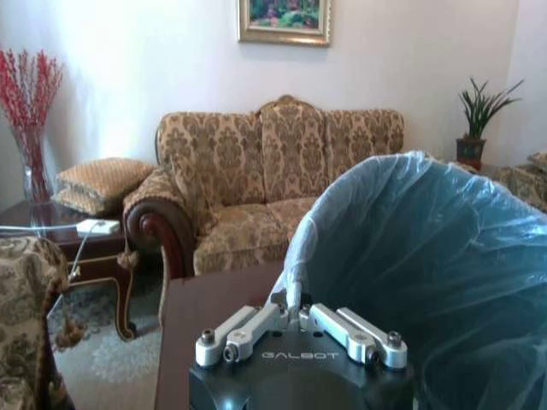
(1) Say the depth of the surface at (148, 91). Report lengths in metres. No need to be exact.
Solution: It's roughly 2.1 meters from the lens.
(2) Quick one: depth of the surface at (228, 301)? Report lengths in metres. No need to be exact.
Solution: Its depth is about 1.0 meters.
(3) Can you tell how far the surface at (461, 96) is from the camera? Report lengths in metres. No need to be exact.
Solution: Maybe 3.0 meters.
(4) Roughly how far is the surface at (461, 96) from the surface at (261, 63) in the actual scene? Report lengths in metres. No need to be exact.
Solution: Approximately 2.2 meters.
(5) Please estimate how far the surface at (202, 108) lies from the surface at (155, 18). Report lengths in metres. No need to be exact.
Solution: 0.6 meters or so.
(6) Estimate the real-world distance between the surface at (148, 91) and the surface at (228, 301). Report lengths in metres. No need to be exact.
Solution: About 1.7 meters, straight-line.
(7) how far away is the surface at (261, 63) from the camera in this shot
Report lengths in metres. No need to be exact.
Solution: Roughly 2.3 meters from the viewpoint.
(8) In terms of depth, which comes first from the camera: the surface at (510, 255) or the surface at (202, 108)?
Solution: The surface at (510, 255).
